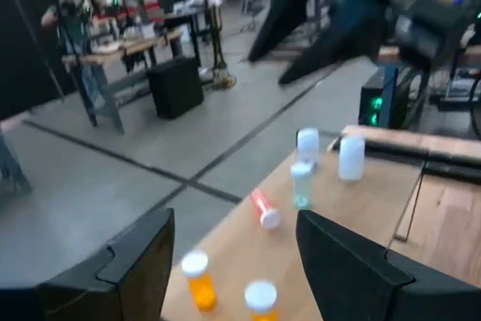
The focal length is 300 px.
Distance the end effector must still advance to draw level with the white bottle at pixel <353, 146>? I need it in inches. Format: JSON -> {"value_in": 12.5}
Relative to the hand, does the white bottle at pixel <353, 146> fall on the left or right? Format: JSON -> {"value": "right"}
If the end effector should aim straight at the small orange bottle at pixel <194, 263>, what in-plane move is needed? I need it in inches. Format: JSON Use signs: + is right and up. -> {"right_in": -1.1, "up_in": -4.9}
